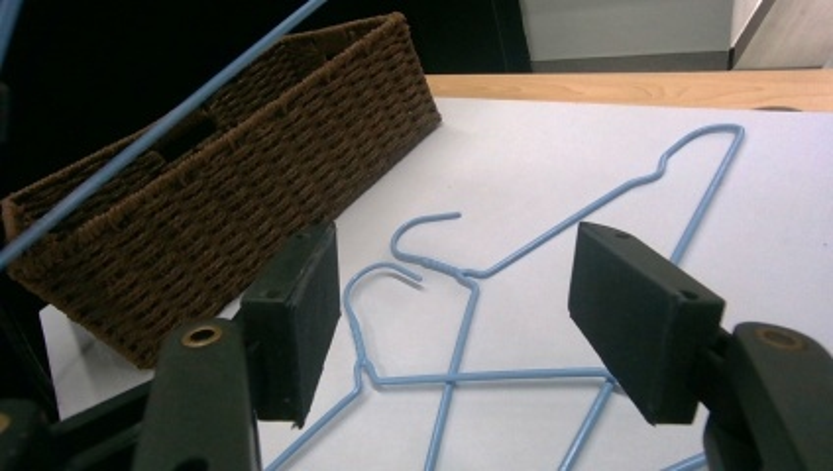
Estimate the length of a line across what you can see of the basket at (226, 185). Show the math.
Real size ≈ 36.5 cm
Edge pixels: (74, 320), (409, 44)
Apparent size = √((409 - 74)² + (320 - 44)²) = 434 px
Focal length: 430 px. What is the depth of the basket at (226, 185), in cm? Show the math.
Distance = focal length · real size / apparent size = 430 · 36.5 / 434 = 36.2 cm
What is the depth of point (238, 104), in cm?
57.0
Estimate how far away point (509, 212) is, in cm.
33.1
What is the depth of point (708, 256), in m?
0.242
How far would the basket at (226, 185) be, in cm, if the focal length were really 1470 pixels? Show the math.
Distance = focal length · real size / apparent size = 1470 · 36.5 / 434 = 123.6 cm
